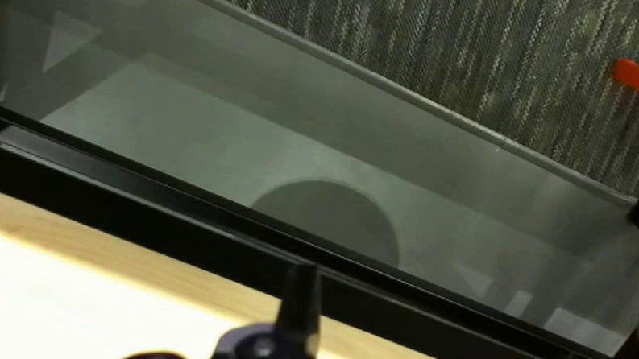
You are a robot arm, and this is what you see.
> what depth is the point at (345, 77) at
125.7 cm
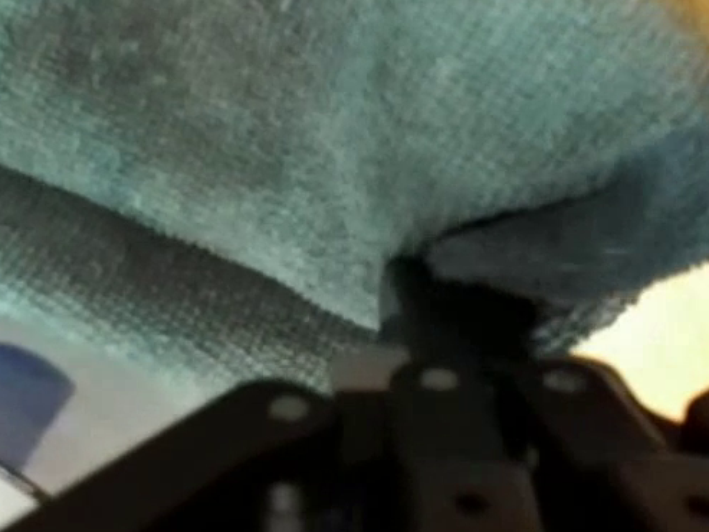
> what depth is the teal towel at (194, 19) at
17.1 cm
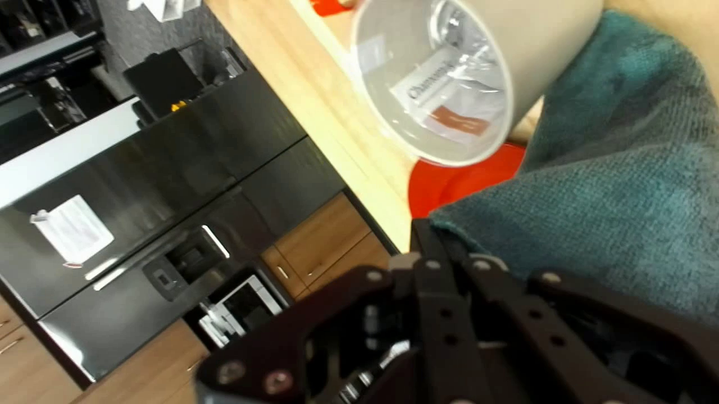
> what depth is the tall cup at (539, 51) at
18.6 cm
